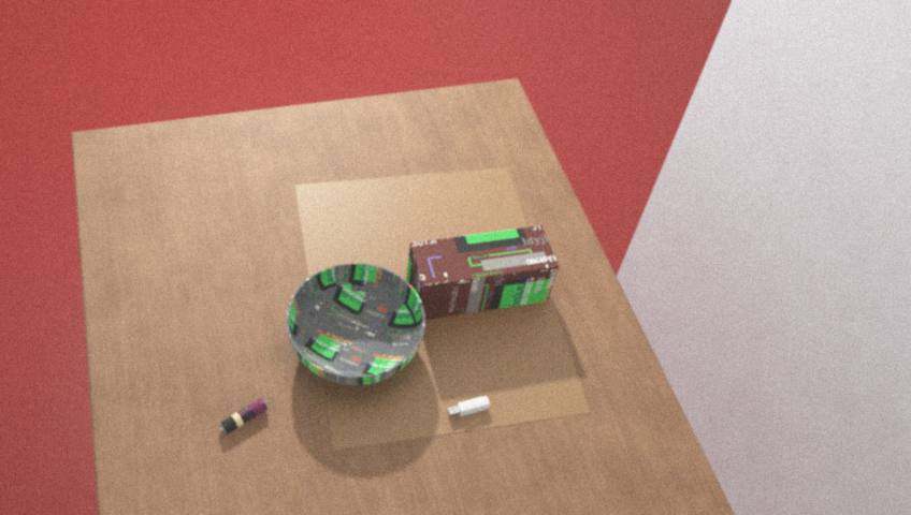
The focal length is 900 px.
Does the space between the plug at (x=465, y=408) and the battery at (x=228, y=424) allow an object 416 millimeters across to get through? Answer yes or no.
No
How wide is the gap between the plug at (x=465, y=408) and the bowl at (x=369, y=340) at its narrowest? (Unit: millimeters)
65 millimeters
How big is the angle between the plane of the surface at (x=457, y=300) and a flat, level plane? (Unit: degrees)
90 deg
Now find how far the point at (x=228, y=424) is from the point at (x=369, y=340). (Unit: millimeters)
180 millimeters
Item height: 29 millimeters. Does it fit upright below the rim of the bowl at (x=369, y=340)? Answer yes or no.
Yes
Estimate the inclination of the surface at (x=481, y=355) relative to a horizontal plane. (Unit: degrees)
0 deg
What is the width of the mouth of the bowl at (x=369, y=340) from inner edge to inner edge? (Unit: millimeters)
145 millimeters
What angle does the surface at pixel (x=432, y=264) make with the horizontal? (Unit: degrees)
0 deg
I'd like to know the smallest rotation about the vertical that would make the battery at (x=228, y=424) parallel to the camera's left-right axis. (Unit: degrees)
39 deg
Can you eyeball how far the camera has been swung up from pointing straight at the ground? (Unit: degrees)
38 deg
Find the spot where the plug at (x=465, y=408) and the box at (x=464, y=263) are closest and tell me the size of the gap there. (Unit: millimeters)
115 millimeters
